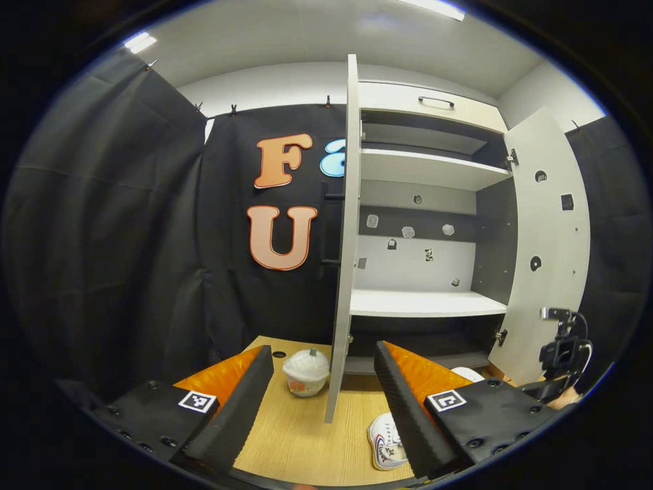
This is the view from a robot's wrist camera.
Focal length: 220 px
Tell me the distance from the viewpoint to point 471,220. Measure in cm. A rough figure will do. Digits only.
73
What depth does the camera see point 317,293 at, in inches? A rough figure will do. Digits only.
36
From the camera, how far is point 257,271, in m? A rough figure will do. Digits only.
0.93
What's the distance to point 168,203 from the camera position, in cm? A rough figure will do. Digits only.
75
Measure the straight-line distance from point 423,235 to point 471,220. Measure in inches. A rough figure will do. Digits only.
9
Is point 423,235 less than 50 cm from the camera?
No.
